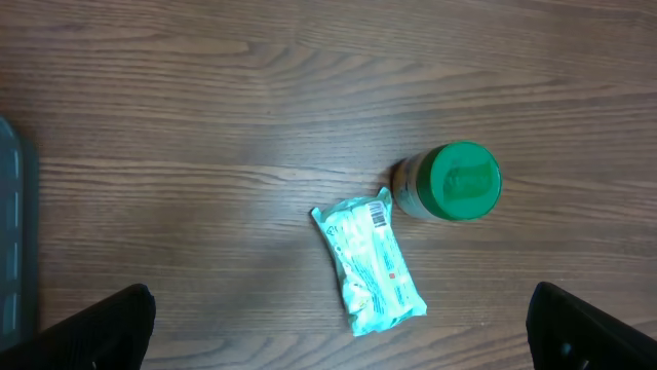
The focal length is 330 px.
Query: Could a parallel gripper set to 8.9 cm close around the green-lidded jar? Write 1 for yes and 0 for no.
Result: 1
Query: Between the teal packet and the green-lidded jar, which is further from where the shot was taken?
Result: The teal packet
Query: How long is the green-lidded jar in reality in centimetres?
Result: Roughly 10 cm
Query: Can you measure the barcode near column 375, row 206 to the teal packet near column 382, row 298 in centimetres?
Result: Roughly 9 cm
